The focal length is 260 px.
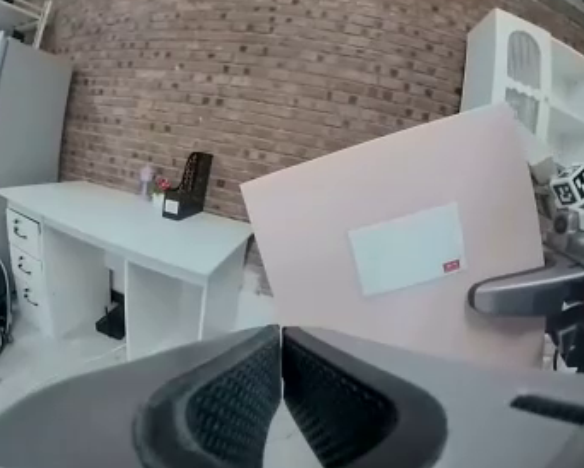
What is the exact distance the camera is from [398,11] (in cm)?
95.5

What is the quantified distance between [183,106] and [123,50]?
593mm

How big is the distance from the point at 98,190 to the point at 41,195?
1.099 ft

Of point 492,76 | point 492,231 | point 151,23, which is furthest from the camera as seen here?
point 151,23

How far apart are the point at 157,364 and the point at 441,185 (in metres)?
0.21

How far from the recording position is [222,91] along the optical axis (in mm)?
1144

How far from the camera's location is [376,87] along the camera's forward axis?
1075mm

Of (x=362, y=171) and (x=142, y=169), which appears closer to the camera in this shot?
(x=362, y=171)

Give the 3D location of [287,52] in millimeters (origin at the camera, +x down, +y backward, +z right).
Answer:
(-877, -1066, -10)

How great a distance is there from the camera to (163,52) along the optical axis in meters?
1.11

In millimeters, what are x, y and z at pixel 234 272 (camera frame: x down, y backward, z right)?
(170, -1103, -246)

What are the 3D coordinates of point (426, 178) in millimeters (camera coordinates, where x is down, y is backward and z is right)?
(-41, -185, 104)

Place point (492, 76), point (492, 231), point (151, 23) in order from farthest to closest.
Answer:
1. point (151, 23)
2. point (492, 76)
3. point (492, 231)

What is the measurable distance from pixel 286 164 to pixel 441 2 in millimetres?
1192

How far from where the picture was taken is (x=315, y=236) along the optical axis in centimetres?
21.1

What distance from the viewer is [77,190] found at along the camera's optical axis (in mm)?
1142

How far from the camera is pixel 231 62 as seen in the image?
1.10 meters

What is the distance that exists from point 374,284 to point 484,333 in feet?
0.37

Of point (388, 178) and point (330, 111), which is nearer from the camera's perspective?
point (388, 178)

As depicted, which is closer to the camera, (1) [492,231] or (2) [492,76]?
(1) [492,231]

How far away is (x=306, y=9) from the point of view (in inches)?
39.21

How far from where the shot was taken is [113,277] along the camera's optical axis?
1.39 m
